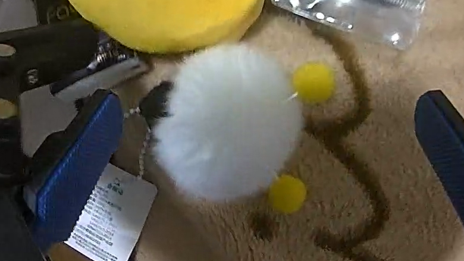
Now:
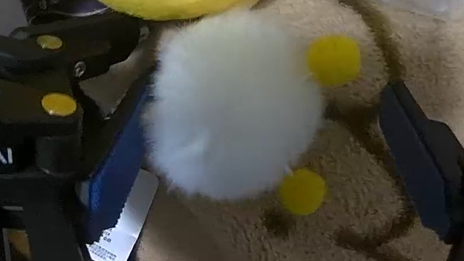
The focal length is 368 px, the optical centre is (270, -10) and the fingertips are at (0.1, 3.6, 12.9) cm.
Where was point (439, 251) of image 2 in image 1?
[409, 252]
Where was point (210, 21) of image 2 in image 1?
[207, 51]
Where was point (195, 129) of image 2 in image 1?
[202, 141]
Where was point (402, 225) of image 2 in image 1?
[374, 227]
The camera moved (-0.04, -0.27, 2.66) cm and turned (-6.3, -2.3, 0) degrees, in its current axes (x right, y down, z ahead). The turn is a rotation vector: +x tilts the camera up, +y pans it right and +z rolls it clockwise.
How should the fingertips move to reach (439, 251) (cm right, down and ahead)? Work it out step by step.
Match in image 1: (409, 252)
Lens distortion: too large to triangulate
Depth ≈ 11.3 cm
Right of the camera ≈ 7.1 cm
Down from the camera ≈ 11.0 cm
Offset = (right, down, depth) - fingertips = (7.1, 11.0, 11.3) - (0.1, 3.6, 12.9) = (7.0, 7.4, -1.6) cm
Would the fingertips close on that exact spot? no
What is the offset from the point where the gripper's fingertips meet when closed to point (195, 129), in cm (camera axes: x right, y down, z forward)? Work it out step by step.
Match in image 1: (202, 141)
Lens distortion: too large to triangulate
Depth ≈ 10.8 cm
Right of the camera ≈ -2.3 cm
Down from the camera ≈ 4.4 cm
Offset = (right, down, depth) - fingertips = (-2.3, 4.4, 10.8) - (0.1, 3.6, 12.9) = (-2.4, 0.8, -2.1) cm
Would the fingertips close on that exact spot? maybe
